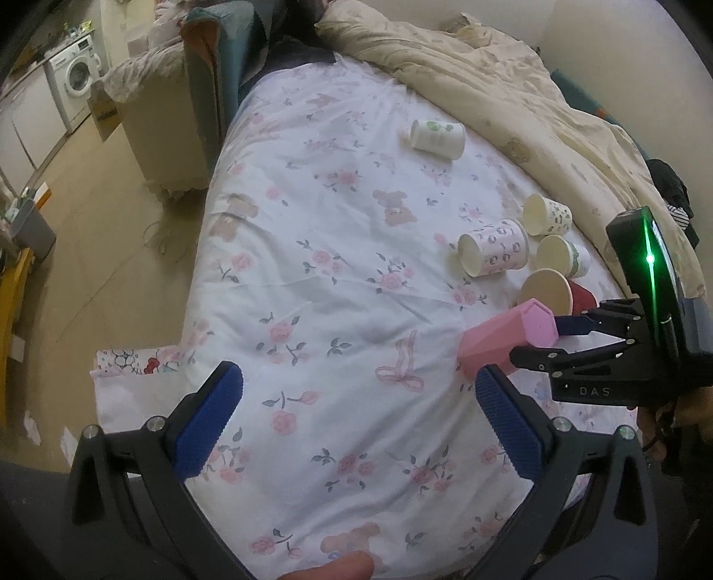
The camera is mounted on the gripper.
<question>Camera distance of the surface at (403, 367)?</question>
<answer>~0.246 m</answer>
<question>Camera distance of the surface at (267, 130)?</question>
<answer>~0.344 m</answer>
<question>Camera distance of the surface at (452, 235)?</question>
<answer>~0.339 m</answer>
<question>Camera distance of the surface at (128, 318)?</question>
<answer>~0.640 m</answer>
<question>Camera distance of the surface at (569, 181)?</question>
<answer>~0.391 m</answer>
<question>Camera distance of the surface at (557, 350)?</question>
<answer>~0.160 m</answer>
